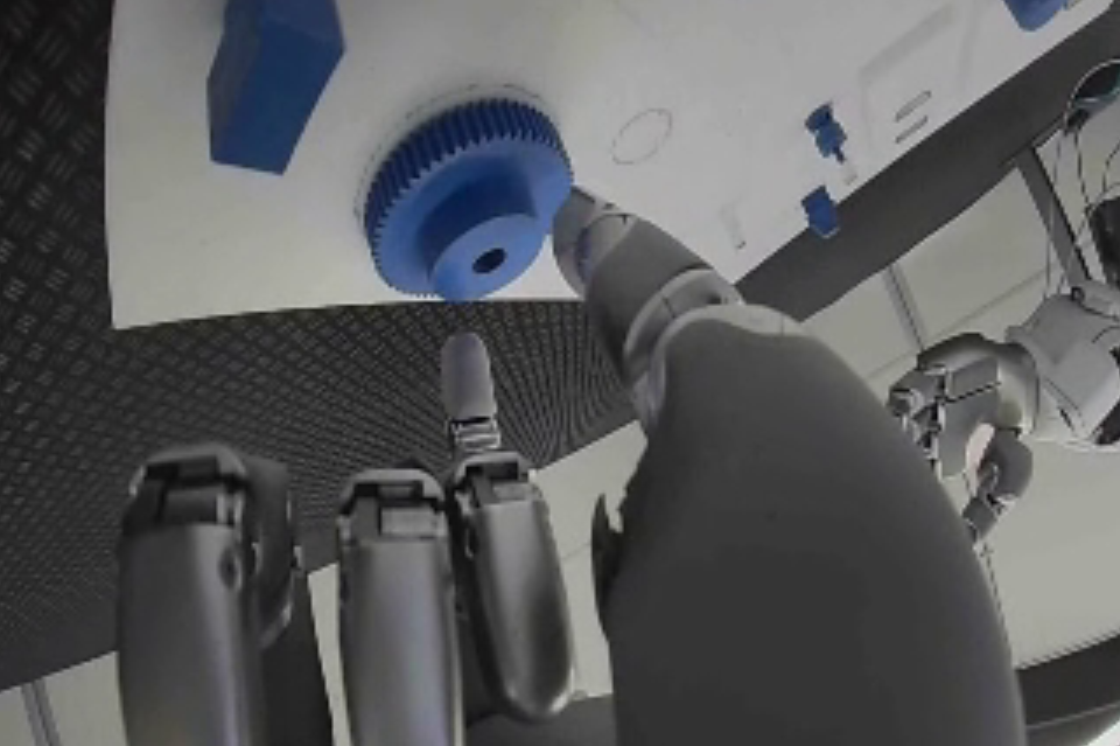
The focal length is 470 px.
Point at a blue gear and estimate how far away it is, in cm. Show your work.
Position in the image: (484, 204)
Edge pixels: (467, 103), (467, 299)
Span in pixels = 299 − 103 = 196 px
Real span ≈ 4.7 cm
Distance = focal length × real span ÷ span in pixels = 470 × 4.7 ÷ 196 = 11.3 cm
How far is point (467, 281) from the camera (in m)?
0.131
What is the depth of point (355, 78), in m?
0.080
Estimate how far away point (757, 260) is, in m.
0.362
